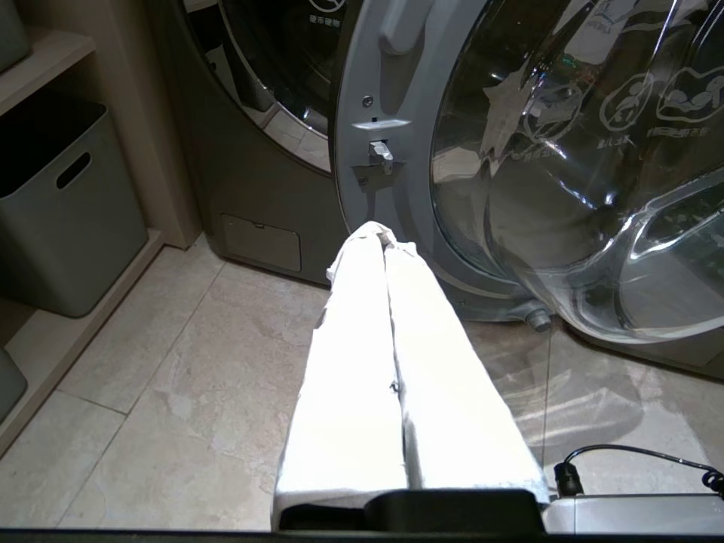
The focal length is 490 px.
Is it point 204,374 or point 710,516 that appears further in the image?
point 204,374

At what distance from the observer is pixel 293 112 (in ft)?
2.374

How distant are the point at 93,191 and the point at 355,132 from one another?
65.6 centimetres

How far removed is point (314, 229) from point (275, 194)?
9.5 cm

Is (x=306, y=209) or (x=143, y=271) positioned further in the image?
(x=143, y=271)

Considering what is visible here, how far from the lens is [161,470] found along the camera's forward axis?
2.577 ft

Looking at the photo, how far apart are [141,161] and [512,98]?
761 mm

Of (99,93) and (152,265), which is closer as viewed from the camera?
(99,93)

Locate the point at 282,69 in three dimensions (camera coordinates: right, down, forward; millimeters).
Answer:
(-116, -291, 706)

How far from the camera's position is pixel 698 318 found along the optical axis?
0.450 meters

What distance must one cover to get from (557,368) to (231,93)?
755 millimetres

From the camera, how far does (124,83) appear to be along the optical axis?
2.602ft

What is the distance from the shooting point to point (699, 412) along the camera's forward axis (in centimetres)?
90.4

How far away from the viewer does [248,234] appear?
0.979 meters

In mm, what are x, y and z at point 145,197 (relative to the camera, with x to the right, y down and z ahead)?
(-448, -152, 996)

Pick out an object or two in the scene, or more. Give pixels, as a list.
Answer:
- open door (608,151)

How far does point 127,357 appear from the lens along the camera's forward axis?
91.8 cm

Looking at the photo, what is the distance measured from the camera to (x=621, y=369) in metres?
0.954
